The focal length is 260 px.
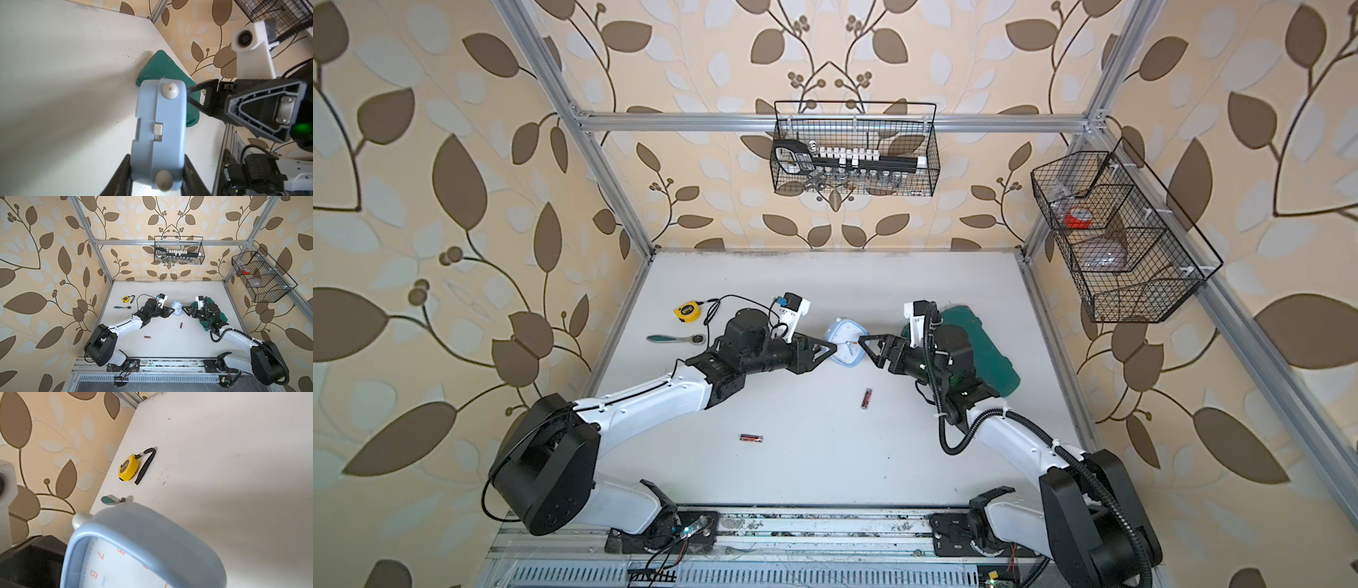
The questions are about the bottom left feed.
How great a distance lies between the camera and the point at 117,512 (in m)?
0.144

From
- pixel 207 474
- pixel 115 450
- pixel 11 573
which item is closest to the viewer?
pixel 11 573

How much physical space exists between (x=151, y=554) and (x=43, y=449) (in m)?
0.707

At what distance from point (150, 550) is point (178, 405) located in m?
0.511

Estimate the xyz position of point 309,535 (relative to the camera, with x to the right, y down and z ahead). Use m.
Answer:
(0.146, 0.041, 0.252)

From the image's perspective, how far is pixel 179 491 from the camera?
44.2 centimetres

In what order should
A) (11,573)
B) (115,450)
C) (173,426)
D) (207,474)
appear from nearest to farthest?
1. (11,573)
2. (207,474)
3. (173,426)
4. (115,450)

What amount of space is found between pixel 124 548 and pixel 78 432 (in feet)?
2.381

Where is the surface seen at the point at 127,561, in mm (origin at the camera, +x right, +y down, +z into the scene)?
(-16, 37, 141)

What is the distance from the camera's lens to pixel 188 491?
42.3cm

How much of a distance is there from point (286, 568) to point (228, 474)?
5.91 inches

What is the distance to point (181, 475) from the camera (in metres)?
0.458

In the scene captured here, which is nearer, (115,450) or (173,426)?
(173,426)

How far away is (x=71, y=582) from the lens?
0.513ft

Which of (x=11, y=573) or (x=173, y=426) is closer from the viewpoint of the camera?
(x=11, y=573)

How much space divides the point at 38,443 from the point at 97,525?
0.682 metres

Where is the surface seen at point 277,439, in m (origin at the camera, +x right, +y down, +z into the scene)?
(0.152, -0.060, 0.333)

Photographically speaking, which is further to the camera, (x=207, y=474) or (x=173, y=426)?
(x=173, y=426)

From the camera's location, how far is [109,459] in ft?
2.753

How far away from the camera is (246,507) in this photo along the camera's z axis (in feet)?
1.057

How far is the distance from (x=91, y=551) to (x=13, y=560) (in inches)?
3.73

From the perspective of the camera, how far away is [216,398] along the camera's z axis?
47.9 centimetres

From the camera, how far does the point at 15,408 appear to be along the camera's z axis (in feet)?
2.264
